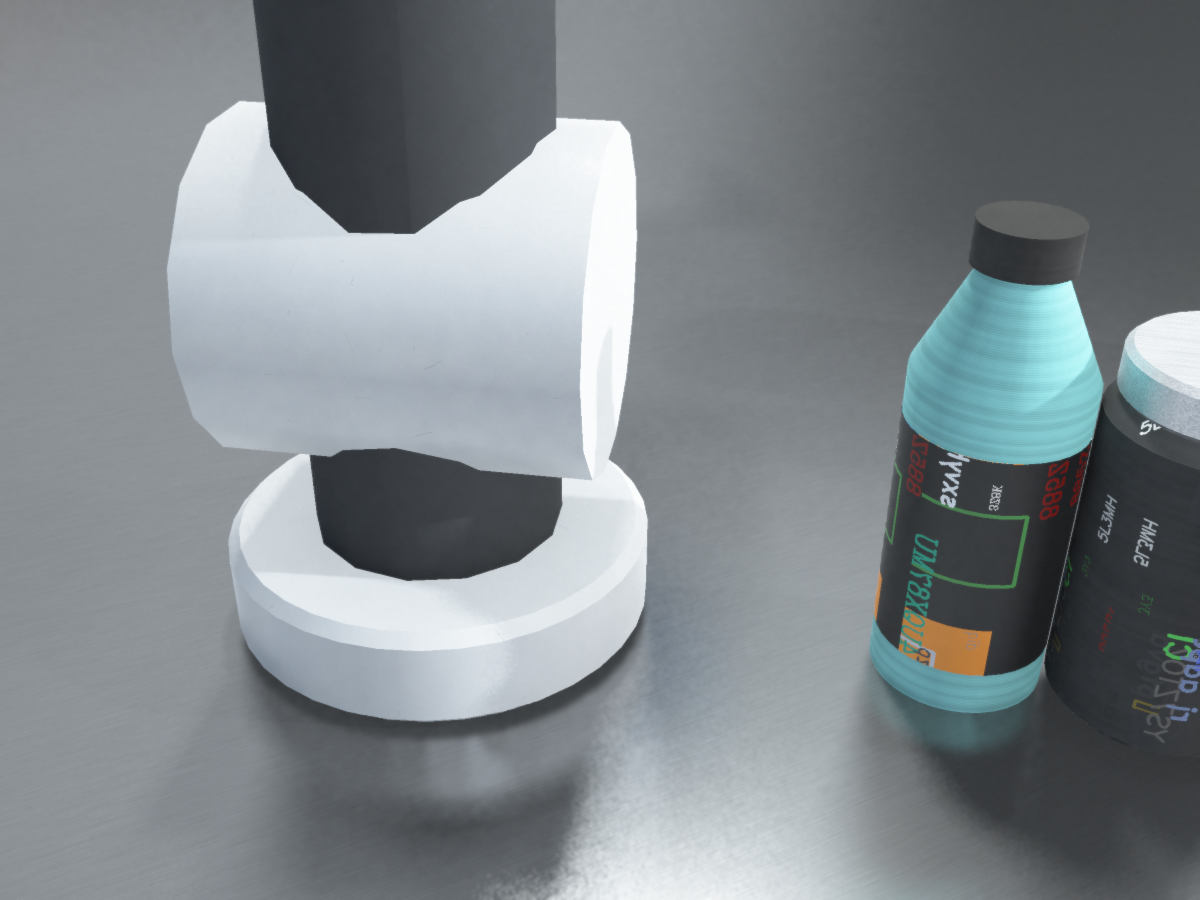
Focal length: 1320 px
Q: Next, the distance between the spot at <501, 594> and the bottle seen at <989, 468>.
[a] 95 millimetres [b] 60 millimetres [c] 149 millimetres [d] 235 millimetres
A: c
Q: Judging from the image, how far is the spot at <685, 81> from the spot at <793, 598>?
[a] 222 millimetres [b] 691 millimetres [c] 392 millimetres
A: b
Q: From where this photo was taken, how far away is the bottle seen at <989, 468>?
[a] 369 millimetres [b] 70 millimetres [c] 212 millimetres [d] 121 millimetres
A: a
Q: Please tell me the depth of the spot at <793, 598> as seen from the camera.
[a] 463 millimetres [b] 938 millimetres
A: a
